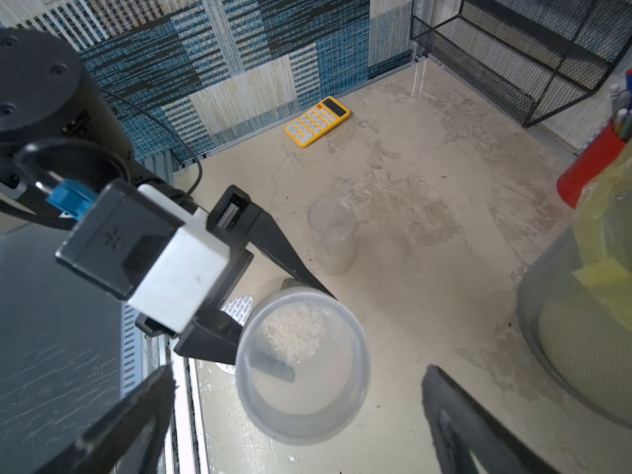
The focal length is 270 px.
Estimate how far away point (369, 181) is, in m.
0.53
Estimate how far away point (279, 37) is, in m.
0.60
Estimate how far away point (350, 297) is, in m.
0.43
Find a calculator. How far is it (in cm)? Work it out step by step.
Pixel: (320, 119)
Edge pixels: (292, 138), (340, 103)
Size in the image = √((340 - 292)² + (138 - 103)²) = 59 px
True size ≈ 13.9 cm
Distance = focal length · true size / size in the image = 270 · 13.9 / 59 = 63.6 cm
